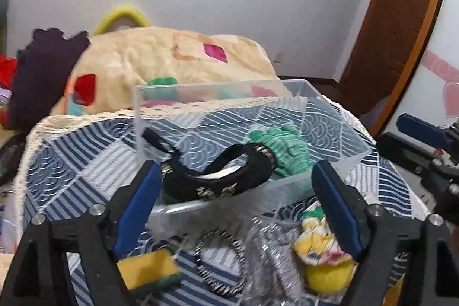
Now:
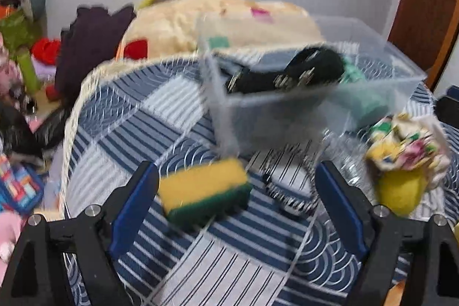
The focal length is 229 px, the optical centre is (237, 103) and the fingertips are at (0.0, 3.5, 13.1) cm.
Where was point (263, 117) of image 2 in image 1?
[191, 214]
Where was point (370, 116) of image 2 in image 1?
[309, 191]
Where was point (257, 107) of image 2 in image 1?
[182, 212]
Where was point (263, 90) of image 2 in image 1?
[186, 200]
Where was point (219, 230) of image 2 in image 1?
[157, 304]
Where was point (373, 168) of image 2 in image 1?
[299, 259]
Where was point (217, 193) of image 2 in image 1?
[150, 282]
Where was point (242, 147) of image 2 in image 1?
[175, 229]
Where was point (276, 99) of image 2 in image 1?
[200, 206]
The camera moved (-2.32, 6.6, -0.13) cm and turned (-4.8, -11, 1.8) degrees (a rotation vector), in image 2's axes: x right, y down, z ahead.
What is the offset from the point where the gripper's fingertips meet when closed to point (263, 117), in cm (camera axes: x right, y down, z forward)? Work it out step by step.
Match in image 1: (191, 214)
Lens distortion: too large to triangulate
Depth by eye ≈ 17.7 cm
Right of the camera = (x - centre x) × depth / focal length = (263 - 237) × 17.7 / 229 = 2.0 cm
Down from the camera = (y - centre y) × depth / focal length = (117 - 103) × 17.7 / 229 = 1.1 cm
From the fingertips = (right, down, depth) - fingertips = (2.0, 1.1, 17.7) - (0.0, 3.5, 13.1) = (2.0, -2.4, 4.6) cm
Is that point where the fingertips would close? no
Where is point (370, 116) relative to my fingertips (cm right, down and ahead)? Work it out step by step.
Match in image 1: (309, 191)
Lens distortion: too large to triangulate
Depth by eye ≈ 23.2 cm
Right of the camera ≈ 15.2 cm
Down from the camera ≈ 1.5 cm
From the fingertips = (right, down, depth) - fingertips = (15.2, 1.5, 23.2) - (0.0, 3.5, 13.1) = (15.2, -2.0, 10.1) cm
Is that point where the fingertips would close? no
